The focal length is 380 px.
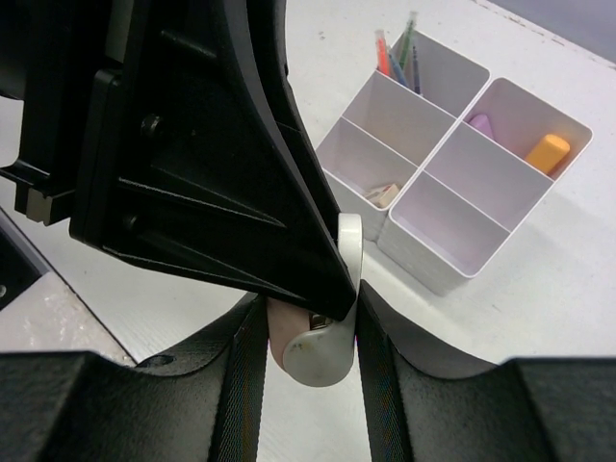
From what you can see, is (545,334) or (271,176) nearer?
(271,176)

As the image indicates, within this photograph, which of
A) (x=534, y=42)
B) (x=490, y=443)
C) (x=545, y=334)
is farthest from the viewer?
(x=534, y=42)

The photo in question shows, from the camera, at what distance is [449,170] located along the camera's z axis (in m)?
0.38

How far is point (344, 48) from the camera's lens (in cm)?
53.6

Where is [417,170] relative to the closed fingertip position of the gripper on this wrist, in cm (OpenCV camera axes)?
(9.2, -7.7, 18.8)

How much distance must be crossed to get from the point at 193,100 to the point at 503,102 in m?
0.33

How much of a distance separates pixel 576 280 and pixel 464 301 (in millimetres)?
125

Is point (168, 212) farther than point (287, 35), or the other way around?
point (287, 35)

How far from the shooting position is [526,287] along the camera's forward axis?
0.39 meters

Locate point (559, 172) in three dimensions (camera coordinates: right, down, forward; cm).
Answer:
(20.5, -5.4, 31.5)

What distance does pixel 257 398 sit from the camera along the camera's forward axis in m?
0.11

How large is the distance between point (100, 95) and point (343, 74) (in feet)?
1.55

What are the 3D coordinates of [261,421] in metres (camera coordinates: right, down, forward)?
(-0.048, 0.163, 0.332)

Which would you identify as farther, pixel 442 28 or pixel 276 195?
pixel 442 28

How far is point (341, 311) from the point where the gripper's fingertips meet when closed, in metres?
0.03

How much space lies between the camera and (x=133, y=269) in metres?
0.39

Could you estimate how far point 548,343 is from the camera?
1.195ft

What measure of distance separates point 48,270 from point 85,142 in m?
0.37

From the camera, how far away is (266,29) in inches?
4.08

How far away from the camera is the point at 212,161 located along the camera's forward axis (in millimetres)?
98

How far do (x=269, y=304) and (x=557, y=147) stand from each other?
1.010ft

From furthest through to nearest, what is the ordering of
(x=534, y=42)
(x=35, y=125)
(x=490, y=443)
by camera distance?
(x=534, y=42) > (x=35, y=125) > (x=490, y=443)

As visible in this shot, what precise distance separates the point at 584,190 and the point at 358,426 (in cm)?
37.2

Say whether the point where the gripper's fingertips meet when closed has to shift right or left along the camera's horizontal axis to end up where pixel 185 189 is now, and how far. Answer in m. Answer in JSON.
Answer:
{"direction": "left", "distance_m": 0.033}

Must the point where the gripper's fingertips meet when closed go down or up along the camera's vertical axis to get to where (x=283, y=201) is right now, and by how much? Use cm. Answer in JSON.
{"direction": "up", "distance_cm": 2.7}

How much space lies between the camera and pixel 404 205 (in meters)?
0.38

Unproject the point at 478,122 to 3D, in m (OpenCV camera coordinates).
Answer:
(0.154, -0.108, 0.355)
